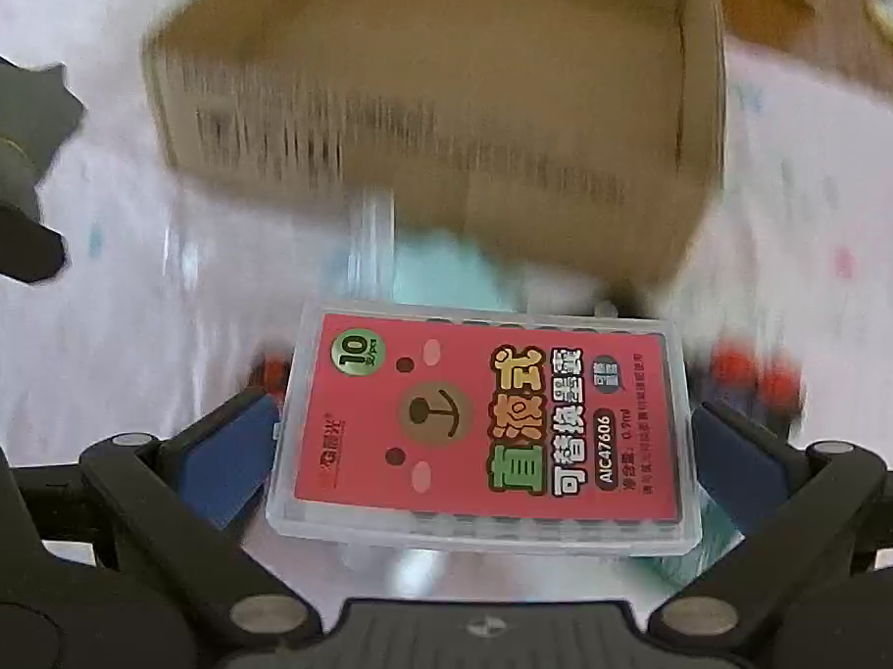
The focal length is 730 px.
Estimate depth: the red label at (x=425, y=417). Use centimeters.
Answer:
14 cm
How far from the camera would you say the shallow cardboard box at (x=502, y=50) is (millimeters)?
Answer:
422 mm
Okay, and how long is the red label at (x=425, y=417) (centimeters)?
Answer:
7 cm
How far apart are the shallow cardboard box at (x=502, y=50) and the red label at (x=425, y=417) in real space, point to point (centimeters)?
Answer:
32 cm
